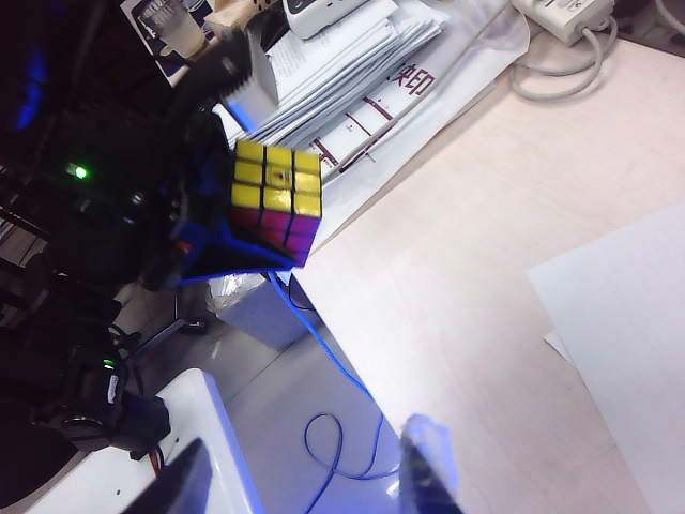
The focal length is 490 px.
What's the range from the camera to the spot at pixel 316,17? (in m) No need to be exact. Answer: 0.69
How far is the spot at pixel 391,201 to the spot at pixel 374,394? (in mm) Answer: 232
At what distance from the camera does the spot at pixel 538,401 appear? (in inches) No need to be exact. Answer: 15
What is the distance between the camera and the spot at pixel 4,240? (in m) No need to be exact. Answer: 3.18
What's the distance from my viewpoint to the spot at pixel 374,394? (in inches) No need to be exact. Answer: 18
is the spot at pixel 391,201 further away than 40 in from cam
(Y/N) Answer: N
